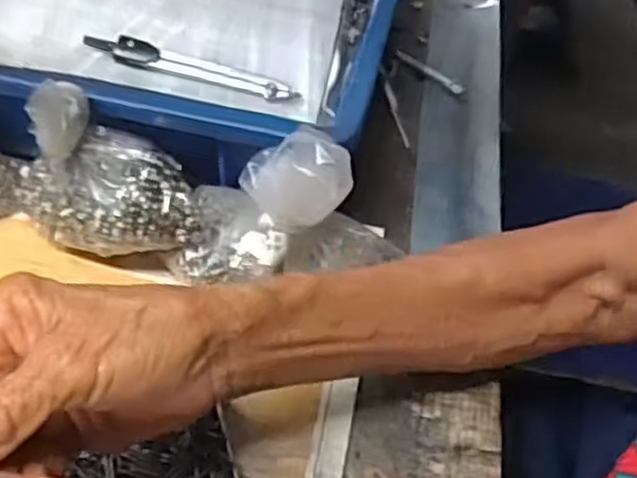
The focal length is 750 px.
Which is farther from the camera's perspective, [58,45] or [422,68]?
[422,68]

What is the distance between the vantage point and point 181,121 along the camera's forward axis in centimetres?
38.2

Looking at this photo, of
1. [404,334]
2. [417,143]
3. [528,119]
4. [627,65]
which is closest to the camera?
[404,334]

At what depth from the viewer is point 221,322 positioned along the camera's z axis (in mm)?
267

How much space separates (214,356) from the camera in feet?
0.877

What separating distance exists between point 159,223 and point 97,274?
0.059m

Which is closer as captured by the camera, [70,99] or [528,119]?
[70,99]

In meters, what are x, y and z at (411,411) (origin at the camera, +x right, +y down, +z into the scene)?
(0.045, 0.084, 0.367)

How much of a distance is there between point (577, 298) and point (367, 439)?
4.65 inches

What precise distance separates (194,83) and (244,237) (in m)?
0.086

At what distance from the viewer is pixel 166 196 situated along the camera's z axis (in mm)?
380

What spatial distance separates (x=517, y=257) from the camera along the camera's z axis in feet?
1.109

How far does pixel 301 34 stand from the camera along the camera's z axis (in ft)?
1.328

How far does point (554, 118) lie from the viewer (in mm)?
1563

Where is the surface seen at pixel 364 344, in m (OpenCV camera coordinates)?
(0.019, 0.043, 0.311)

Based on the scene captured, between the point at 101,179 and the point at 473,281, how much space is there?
0.628 ft

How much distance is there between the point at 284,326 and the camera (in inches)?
11.27

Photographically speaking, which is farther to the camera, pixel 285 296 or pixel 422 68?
pixel 422 68

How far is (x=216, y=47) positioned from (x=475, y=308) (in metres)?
0.195

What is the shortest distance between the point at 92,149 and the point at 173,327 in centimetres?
16.5

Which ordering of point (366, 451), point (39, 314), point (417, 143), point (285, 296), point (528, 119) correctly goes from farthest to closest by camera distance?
point (528, 119) → point (417, 143) → point (366, 451) → point (285, 296) → point (39, 314)

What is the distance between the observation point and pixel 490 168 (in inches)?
18.64

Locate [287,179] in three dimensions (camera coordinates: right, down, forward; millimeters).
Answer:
(-13, -25, 317)
